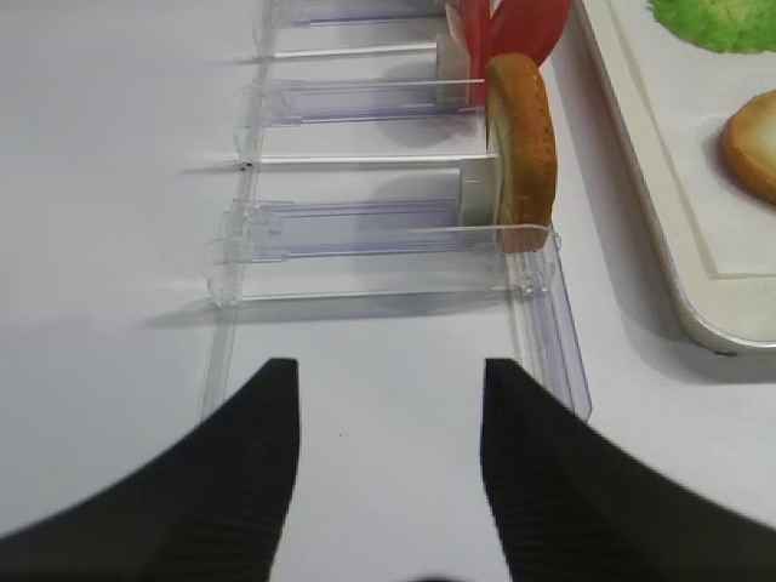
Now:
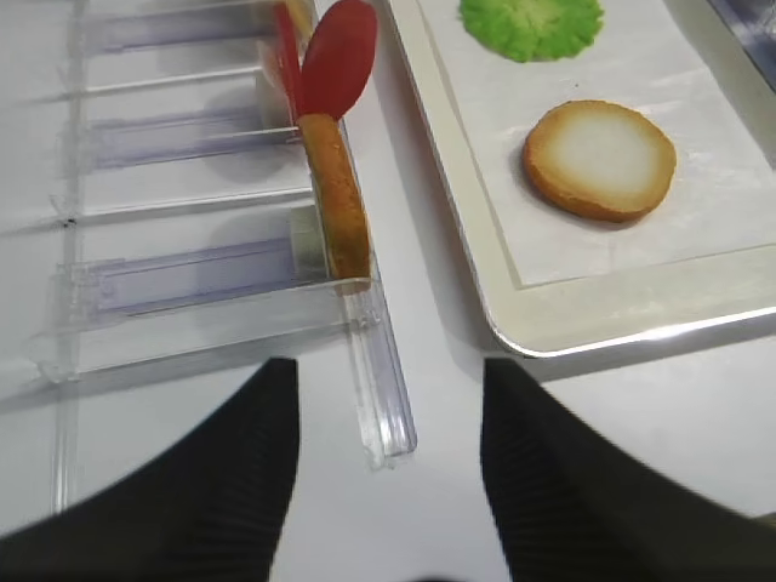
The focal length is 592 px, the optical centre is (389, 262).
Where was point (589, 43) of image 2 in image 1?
out of view
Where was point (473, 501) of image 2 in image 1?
hidden
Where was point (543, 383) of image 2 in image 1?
[734, 384]
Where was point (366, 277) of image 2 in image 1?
[546, 226]
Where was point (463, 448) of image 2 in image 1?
[638, 437]
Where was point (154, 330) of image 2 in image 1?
[314, 270]
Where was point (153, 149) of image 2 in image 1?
[329, 110]
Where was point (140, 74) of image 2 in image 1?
[323, 45]
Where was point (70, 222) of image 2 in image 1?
[248, 166]
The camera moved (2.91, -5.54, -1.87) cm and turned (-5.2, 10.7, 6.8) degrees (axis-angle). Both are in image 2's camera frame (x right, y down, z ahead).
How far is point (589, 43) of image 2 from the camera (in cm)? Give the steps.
Same point in image 1: out of view, so can't triangulate
Estimated depth: about 47.1 cm
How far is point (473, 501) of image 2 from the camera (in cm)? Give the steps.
Same point in image 1: hidden, so can't triangulate
Estimated depth: about 30.7 cm
